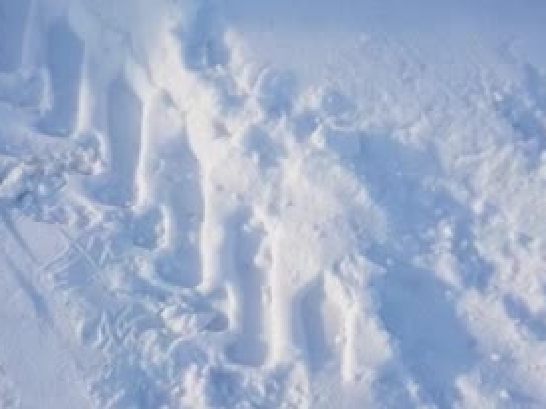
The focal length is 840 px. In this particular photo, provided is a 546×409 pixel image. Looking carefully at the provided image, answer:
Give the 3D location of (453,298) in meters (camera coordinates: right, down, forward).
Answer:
(0.56, 0.29, 2.64)

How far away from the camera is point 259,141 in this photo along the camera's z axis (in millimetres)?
2758

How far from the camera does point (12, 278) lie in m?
2.63

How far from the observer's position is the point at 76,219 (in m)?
2.72

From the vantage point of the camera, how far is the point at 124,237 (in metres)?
2.71

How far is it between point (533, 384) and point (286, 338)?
29.5 inches

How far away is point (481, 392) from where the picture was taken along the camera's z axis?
8.30 ft

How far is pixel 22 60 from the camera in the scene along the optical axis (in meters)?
2.93

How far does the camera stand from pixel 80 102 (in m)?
2.90

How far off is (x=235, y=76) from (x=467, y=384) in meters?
1.24

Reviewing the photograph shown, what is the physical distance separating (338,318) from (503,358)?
509 mm

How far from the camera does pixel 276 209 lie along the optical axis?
2697 mm

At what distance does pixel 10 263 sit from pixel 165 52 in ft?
2.89

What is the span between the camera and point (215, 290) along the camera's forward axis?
8.70 ft

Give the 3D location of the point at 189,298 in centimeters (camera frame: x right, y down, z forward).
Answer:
(-26, 30, 264)

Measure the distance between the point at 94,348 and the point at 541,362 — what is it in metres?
1.35

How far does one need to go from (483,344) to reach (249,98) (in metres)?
1.09

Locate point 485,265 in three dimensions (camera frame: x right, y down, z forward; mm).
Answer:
(667, 191, 2675)
